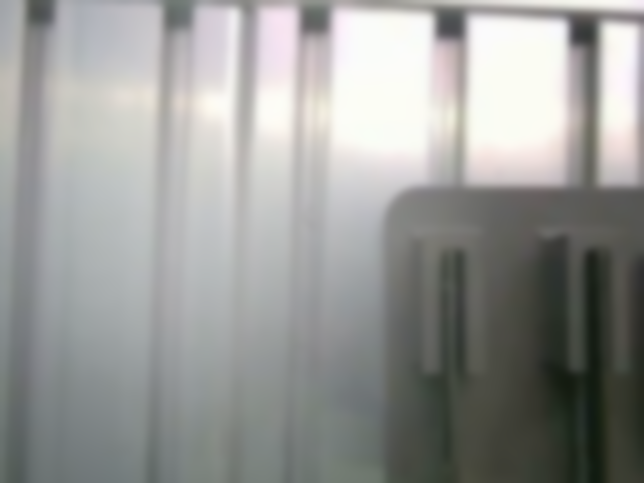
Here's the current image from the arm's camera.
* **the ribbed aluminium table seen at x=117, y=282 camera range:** 20.4 centimetres
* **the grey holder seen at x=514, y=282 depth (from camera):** 18.6 centimetres
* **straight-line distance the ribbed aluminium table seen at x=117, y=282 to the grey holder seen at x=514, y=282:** 11.3 centimetres
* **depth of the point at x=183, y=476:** 19.9 centimetres
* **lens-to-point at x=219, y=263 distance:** 20.3 centimetres
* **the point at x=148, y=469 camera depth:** 20.1 centimetres
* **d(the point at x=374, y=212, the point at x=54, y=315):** 9.6 centimetres
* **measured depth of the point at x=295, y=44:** 20.6 centimetres
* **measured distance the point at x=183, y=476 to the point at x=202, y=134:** 9.9 centimetres
